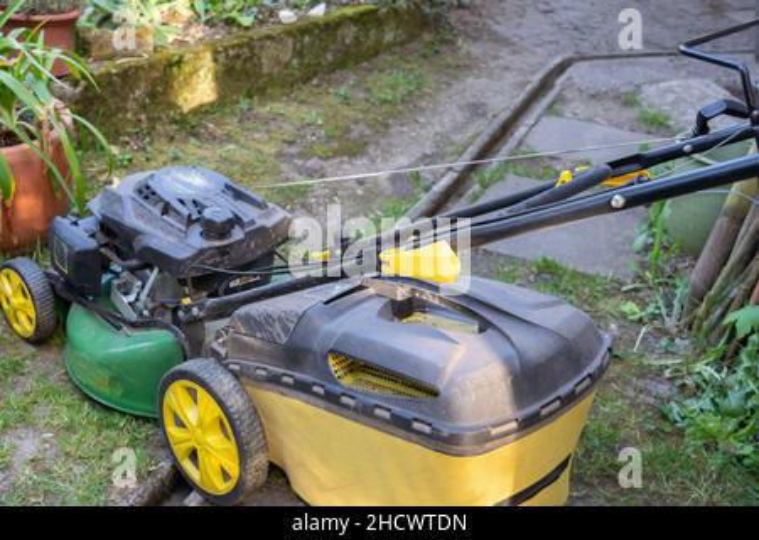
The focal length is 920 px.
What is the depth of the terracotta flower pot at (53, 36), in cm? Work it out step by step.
Opposite edges: (2, 28), (76, 28)
True size ≈ 33.1 cm
Size in the image = 76 - 2 = 74 px
Depth = focal length * true size / size in the image = 920 * 33.1 / 74 = 411.5 cm
